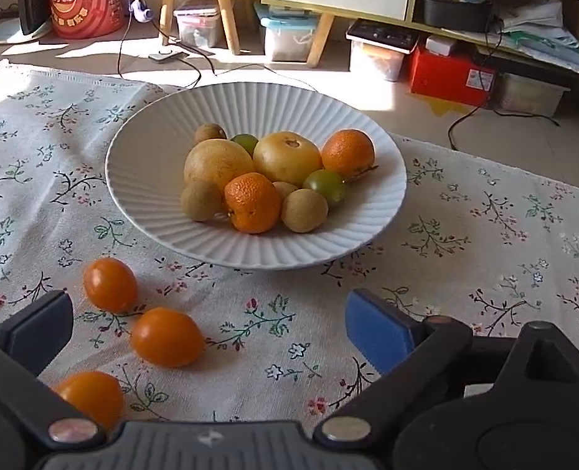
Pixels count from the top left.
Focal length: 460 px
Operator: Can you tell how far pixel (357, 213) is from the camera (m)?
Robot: Looks like 0.301 metres.
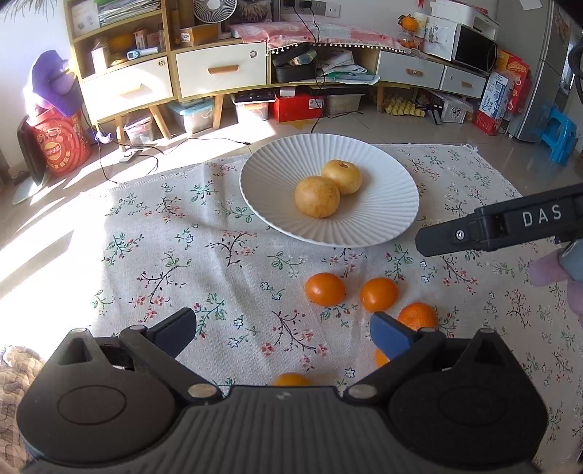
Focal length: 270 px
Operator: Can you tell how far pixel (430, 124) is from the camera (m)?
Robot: Looks like 1.280 metres.
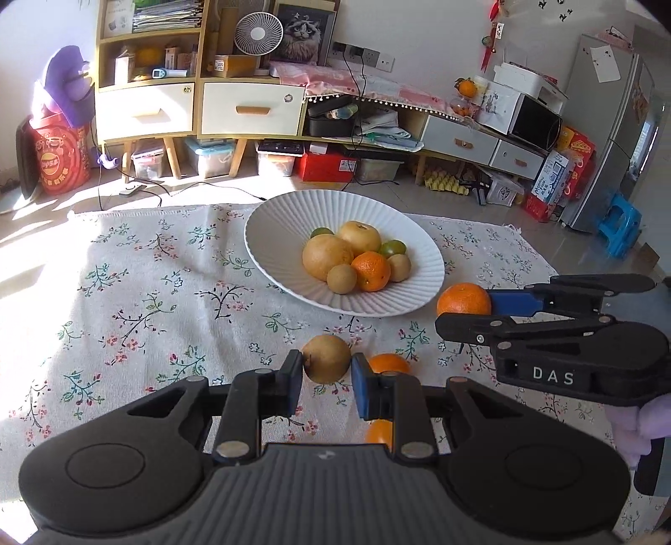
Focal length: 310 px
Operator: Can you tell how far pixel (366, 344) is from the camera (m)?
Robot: Looks like 0.267 metres.
